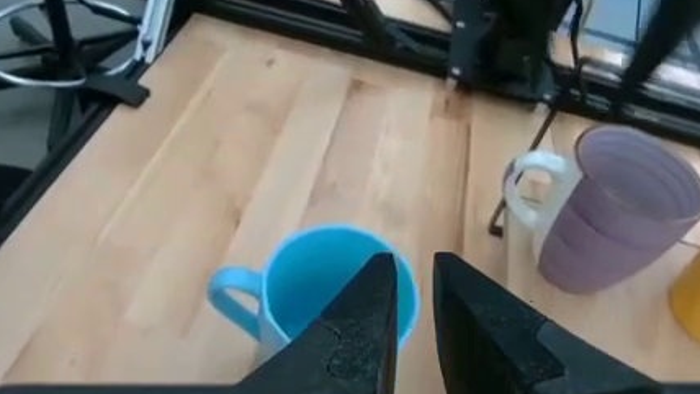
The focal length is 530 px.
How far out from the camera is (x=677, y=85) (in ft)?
2.25

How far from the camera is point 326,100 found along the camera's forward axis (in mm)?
554

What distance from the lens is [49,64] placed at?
1.56m

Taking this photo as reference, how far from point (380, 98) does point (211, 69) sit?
180mm

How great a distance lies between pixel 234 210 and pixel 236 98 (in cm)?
14.3

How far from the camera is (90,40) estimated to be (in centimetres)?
160.1

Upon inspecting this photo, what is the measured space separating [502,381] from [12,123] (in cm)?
177.8

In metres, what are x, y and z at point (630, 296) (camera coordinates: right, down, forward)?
(0.211, 0.075, 0.390)

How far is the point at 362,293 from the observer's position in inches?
3.36

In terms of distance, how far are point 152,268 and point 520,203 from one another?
27.1 centimetres

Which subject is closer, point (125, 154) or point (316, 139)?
point (125, 154)

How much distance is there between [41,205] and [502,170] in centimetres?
40.9

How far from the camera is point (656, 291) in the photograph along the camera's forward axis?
397mm

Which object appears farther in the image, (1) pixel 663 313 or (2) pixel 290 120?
(2) pixel 290 120

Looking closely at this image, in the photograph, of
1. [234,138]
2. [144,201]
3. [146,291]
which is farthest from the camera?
[234,138]

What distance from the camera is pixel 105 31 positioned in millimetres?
1658

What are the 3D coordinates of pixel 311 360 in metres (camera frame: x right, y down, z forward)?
(-0.005, 0.019, 0.064)

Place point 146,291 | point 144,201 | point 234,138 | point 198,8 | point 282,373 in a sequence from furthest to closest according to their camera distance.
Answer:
point 198,8, point 234,138, point 144,201, point 146,291, point 282,373

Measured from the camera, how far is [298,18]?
622 millimetres

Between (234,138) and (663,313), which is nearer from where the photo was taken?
(663,313)

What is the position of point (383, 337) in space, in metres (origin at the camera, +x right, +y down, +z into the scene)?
(0.005, 0.019, 0.071)

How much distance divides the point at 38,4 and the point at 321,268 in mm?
1822

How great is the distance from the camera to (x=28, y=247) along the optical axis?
387 mm
